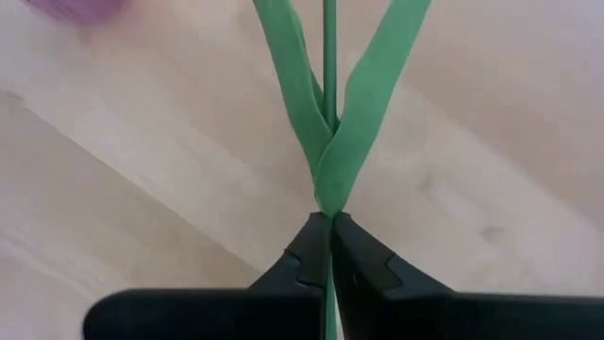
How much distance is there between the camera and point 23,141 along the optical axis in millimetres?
164

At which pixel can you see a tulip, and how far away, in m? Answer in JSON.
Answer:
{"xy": [329, 57], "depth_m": 0.172}

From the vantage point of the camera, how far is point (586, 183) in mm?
182

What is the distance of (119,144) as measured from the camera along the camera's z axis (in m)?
0.167

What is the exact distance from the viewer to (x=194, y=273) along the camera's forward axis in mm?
169

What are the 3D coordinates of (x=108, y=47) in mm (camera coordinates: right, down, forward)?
(-108, -69, 167)

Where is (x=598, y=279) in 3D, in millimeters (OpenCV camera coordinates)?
(178, 64, 181)

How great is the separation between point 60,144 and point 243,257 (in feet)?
0.387

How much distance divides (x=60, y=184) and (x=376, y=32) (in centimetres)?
19.6

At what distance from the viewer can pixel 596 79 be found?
18.2 centimetres

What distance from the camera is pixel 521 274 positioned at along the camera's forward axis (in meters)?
0.179

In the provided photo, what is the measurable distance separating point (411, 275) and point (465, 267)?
14.0 cm

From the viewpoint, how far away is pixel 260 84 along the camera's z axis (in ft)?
0.562

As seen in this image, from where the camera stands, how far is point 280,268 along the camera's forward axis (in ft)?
0.212

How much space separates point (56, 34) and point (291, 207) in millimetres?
161
